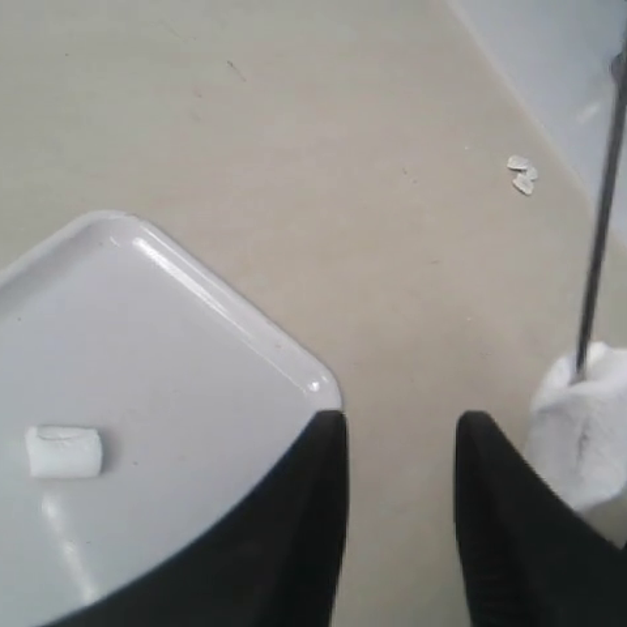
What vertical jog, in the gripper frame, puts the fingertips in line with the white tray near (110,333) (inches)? down: 3.2 inches
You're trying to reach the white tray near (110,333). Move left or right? left
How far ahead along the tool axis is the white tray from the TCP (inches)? 8.9 inches
